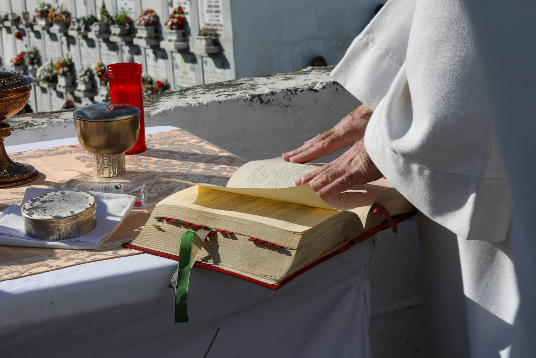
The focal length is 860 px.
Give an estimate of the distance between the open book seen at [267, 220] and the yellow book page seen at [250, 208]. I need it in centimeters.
Straight line: 5.8 centimeters.
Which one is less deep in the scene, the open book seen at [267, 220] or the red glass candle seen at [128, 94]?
The open book, I think.
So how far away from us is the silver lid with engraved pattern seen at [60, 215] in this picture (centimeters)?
Estimated at 126.2 centimeters.
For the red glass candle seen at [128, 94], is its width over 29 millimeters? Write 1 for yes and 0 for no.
1
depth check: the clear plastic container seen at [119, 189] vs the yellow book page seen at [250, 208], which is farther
That's the clear plastic container.
